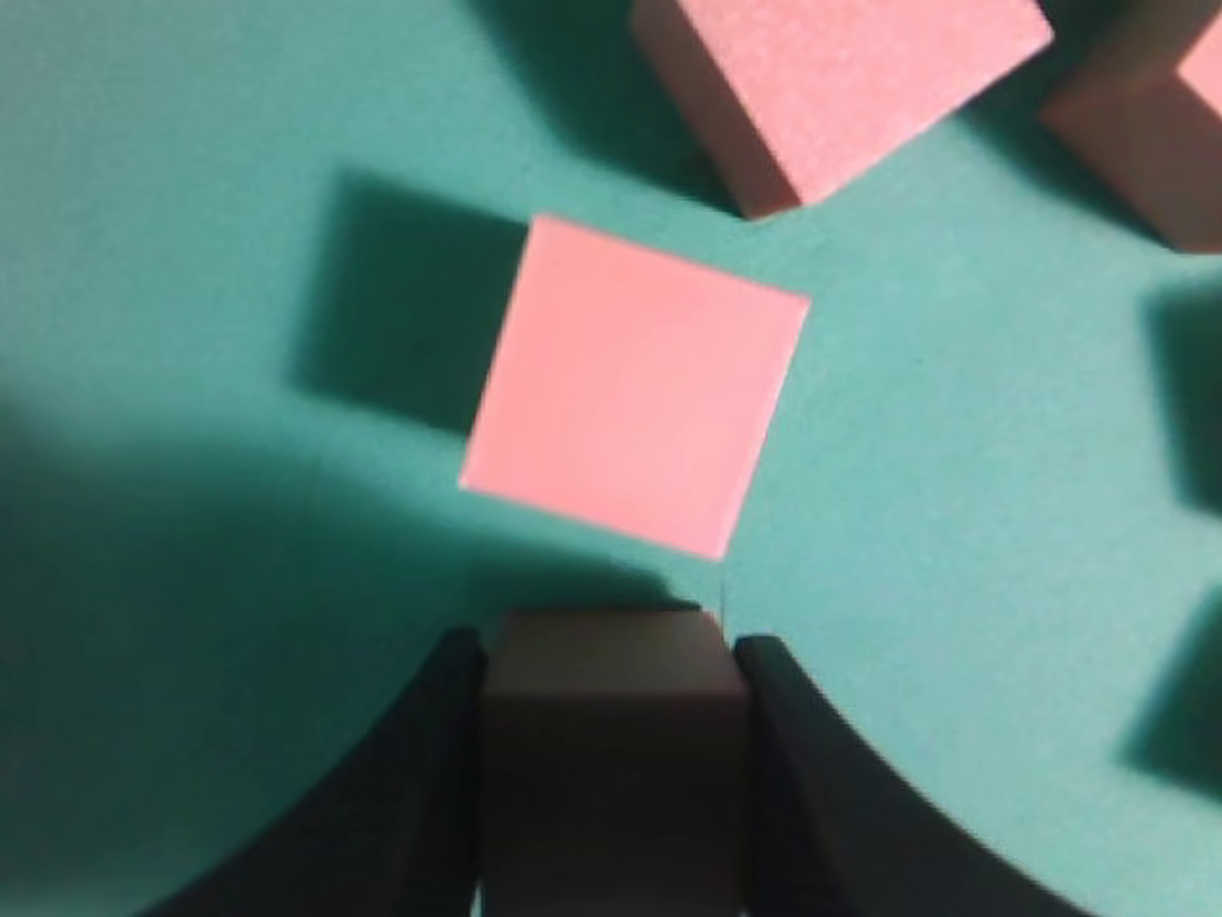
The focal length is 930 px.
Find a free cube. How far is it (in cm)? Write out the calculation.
Location: (634, 388)
Endpoints: (498, 349), (767, 428)
Apparent size = sqrt((767 - 498)^2 + (428 - 349)^2) = 280 px
True size: about 3.0 cm
Distance from the camera = focal length * true size / apparent size = 930 * 3.0 / 280 = 10.0 cm
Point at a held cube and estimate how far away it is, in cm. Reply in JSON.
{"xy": [611, 736], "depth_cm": 9.5}
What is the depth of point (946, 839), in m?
0.075
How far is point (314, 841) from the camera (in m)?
0.073
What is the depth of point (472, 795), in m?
0.104
